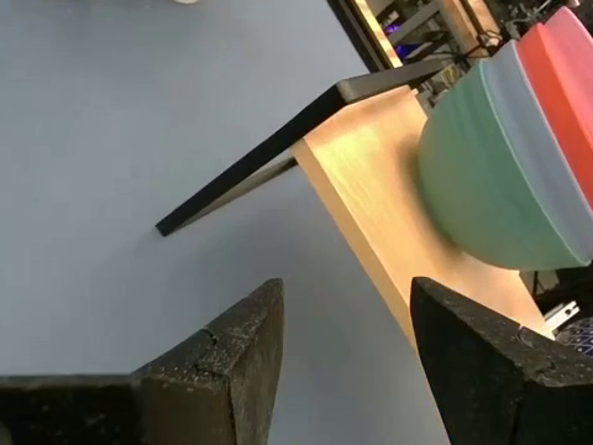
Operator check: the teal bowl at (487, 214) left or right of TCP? right
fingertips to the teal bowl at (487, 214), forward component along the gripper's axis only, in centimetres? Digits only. 12.9
